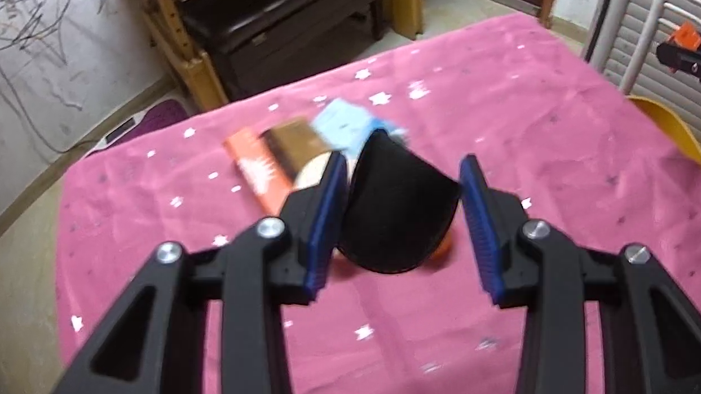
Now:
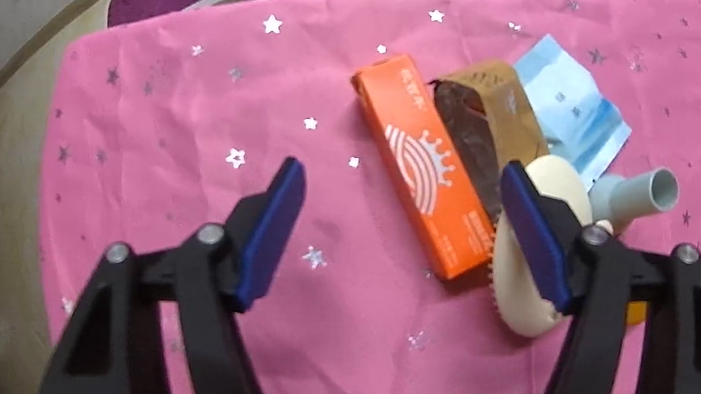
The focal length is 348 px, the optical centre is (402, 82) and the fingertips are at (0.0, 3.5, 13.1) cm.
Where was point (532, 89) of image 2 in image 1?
[325, 129]
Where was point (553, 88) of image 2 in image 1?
[339, 123]
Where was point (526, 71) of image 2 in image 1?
[321, 121]
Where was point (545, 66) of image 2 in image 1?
[334, 114]
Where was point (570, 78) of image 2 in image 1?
[352, 114]
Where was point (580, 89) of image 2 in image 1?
[358, 118]
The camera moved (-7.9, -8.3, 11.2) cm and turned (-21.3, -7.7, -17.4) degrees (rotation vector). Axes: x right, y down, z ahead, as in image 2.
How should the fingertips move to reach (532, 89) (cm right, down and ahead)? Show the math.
In image 1: (325, 129)
Lens distortion: small
Corrected for the turn = (325, 129) rotated by (21.3, 7.7, 17.4) degrees = (381, -19)
Parallax in x = 381 - 532 = -151 px
Pixels from centre = 381 - 402 = -21 px
Depth = (focal length * move right - pixels from centre * move ahead) / parallax = (348 * (-7.9) - (-21) * 11.2) / (-151) = (-2749.2 - (-235.2)) / (-151) = -2514 / (-151) = 16.6 cm
Right of the camera ~ 6.6 cm
Down from the camera ~ 0.4 cm
From the fingertips = (right, down, depth) - fingertips = (6.6, 0.4, 16.6) - (0.0, 3.5, 13.1) = (6.6, -3.1, 3.5) cm
If I closed now, would that point be between the fingertips? no
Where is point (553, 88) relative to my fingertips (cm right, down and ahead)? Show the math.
In image 1: (339, 123)
Lens distortion: small
Corrected for the turn = (339, 123) rotated by (21.3, 7.7, 17.4) degrees = (395, -21)
Parallax in x = 395 - 553 = -158 px
Pixels from centre = 395 - 402 = -7 px
Depth = (focal length * move right - pixels from centre * move ahead) / parallax = (348 * (-7.9) - (-7) * 11.2) / (-158) = (-2749.2 - (-78.4)) / (-158) = -2670.8 / (-158) = 16.9 cm
Right of the camera ~ 7.8 cm
Down from the camera ~ 0.3 cm
From the fingertips = (right, down, depth) - fingertips = (7.8, 0.3, 16.9) - (0.0, 3.5, 13.1) = (7.8, -3.2, 3.8) cm
If I closed now, would that point be between the fingertips? no
